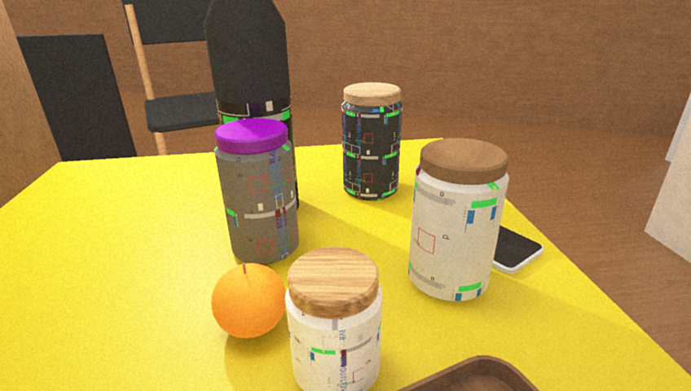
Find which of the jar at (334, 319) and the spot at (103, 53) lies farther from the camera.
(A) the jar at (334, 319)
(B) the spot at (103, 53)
(B)
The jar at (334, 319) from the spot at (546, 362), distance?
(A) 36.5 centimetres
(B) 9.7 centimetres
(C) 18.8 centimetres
(C)
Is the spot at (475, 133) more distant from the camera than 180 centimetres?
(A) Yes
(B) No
(A)
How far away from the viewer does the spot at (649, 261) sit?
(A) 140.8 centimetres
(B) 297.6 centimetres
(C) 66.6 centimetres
(A)
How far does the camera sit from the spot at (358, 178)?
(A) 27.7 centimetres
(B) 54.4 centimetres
(B)
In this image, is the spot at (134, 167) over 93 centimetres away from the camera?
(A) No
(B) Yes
(A)
